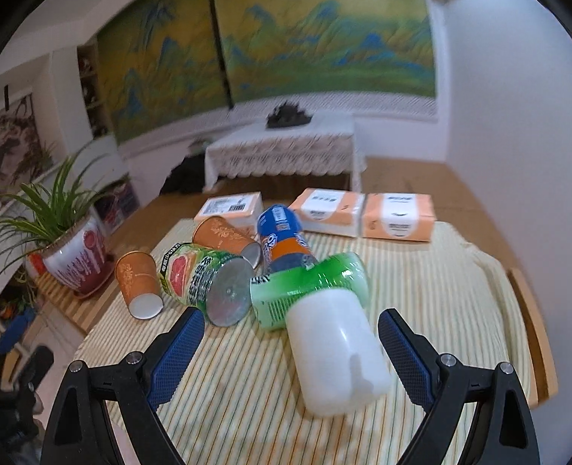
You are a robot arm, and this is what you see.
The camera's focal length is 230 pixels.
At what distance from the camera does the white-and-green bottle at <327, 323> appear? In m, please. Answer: Around 0.171m
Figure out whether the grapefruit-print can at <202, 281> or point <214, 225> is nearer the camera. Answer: The grapefruit-print can at <202, 281>
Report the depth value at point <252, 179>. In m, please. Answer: Around 1.551m
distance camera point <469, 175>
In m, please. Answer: Around 1.053m
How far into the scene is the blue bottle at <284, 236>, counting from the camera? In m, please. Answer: Around 0.288m
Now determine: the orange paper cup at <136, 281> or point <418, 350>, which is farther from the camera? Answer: The orange paper cup at <136, 281>
